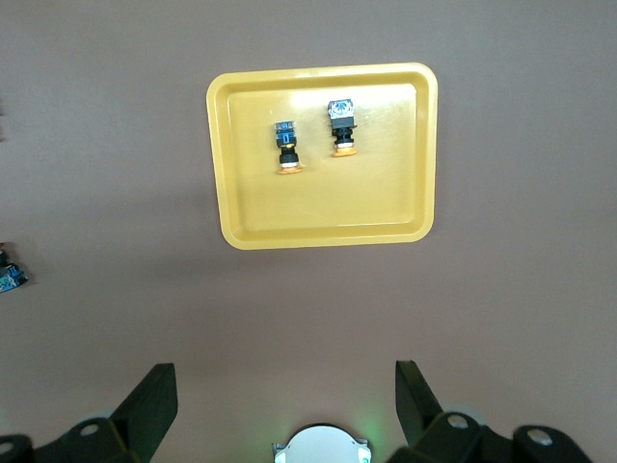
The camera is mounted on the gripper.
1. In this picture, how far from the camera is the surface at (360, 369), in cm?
About 67.6 centimetres
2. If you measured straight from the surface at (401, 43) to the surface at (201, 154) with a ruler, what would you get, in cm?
About 34.1 centimetres
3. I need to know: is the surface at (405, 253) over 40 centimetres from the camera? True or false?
True
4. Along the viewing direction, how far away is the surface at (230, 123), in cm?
About 57.0 centimetres
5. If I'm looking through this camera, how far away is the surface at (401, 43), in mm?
About 534 millimetres
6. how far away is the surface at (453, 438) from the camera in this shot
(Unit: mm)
About 97 millimetres
